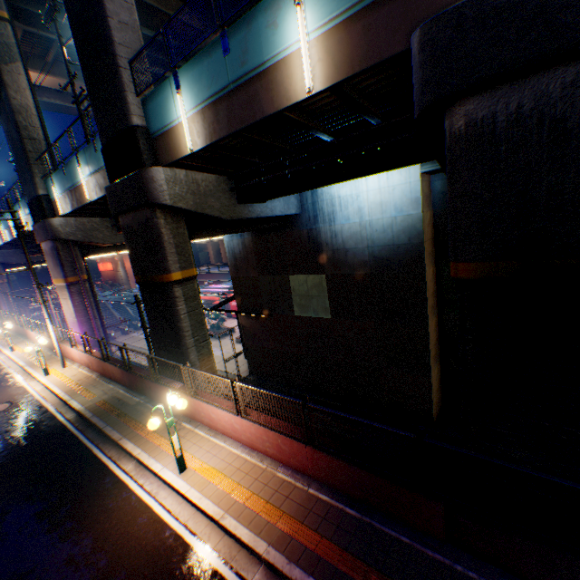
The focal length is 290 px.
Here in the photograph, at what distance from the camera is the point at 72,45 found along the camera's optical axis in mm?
25484

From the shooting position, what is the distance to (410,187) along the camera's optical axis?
1445 centimetres

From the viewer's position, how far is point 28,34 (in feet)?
78.2

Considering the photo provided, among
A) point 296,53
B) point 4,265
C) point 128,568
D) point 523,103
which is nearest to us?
point 523,103

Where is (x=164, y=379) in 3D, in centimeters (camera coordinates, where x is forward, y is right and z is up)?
(1183, -512, -364)

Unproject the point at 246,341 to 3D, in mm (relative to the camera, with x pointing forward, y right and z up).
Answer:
(25422, -3853, -4489)

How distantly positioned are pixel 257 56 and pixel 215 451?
11.3 meters

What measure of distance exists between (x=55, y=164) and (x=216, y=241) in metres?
56.1

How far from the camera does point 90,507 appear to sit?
774cm

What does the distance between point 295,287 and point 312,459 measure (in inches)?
553

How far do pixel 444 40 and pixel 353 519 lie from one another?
9198 mm

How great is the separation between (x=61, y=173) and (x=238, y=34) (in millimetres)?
16186

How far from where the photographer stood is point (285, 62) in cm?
740

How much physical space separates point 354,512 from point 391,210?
43.6ft

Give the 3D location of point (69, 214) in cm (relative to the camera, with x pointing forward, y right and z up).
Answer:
(2014, -1533, 526)

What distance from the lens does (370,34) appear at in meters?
6.12

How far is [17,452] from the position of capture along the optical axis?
10.5m

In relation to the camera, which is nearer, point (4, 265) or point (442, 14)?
point (442, 14)

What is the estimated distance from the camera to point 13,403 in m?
14.5

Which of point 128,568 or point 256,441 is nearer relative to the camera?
point 128,568

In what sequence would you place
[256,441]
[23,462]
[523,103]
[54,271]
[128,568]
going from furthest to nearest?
[54,271], [23,462], [256,441], [128,568], [523,103]

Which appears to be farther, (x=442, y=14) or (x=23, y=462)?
(x=23, y=462)

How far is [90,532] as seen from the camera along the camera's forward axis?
278 inches
